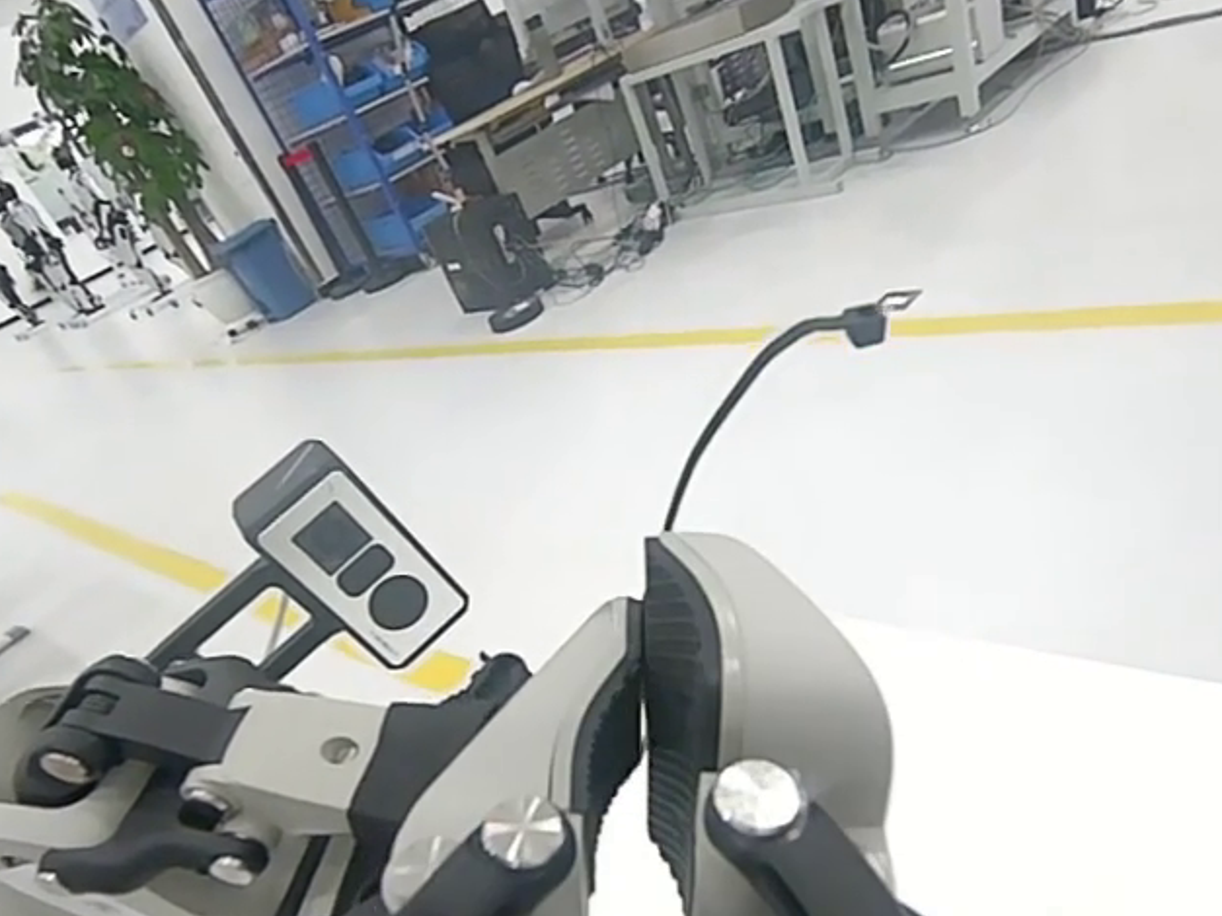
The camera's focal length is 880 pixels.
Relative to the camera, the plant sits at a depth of 4.44 metres.
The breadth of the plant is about 0.52 metres.
